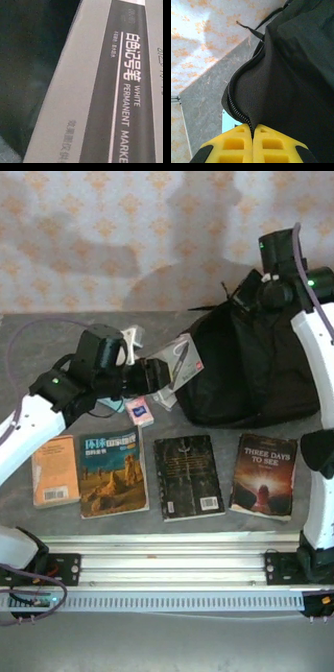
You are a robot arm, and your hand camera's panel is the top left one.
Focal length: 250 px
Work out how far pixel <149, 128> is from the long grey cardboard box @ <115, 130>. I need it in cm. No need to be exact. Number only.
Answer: 1
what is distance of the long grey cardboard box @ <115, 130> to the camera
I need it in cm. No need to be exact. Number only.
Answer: 7
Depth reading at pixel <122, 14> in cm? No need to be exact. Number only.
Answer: 10
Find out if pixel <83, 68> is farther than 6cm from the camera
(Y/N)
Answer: Y
